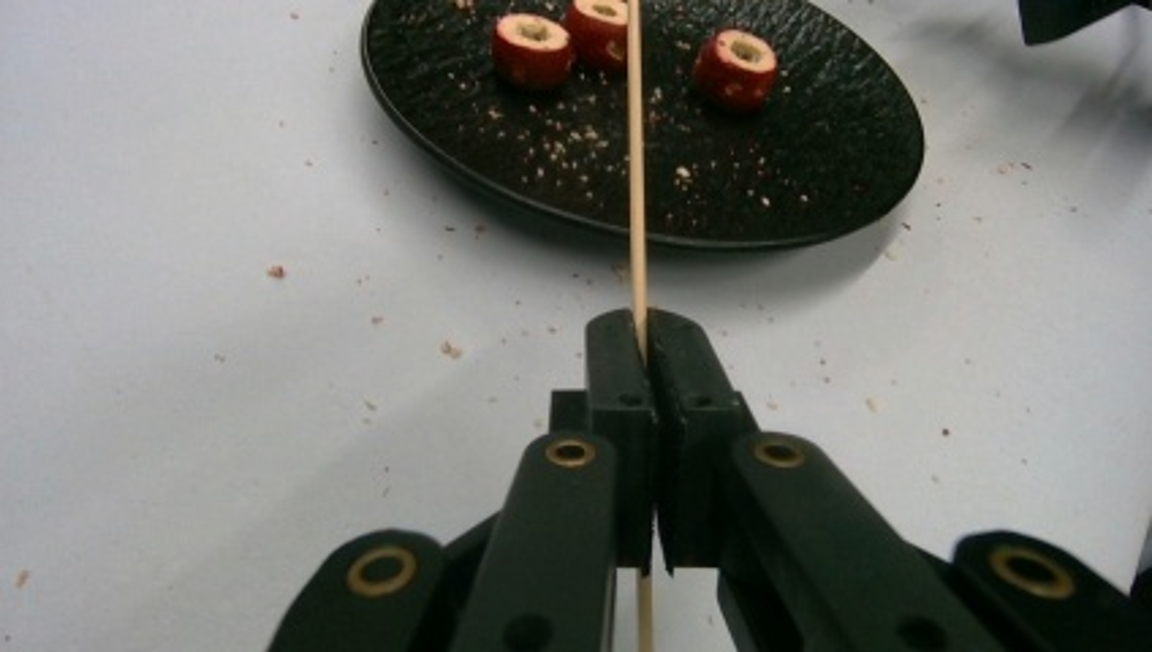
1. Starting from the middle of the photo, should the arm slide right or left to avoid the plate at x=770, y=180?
Left
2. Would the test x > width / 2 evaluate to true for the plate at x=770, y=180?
Yes
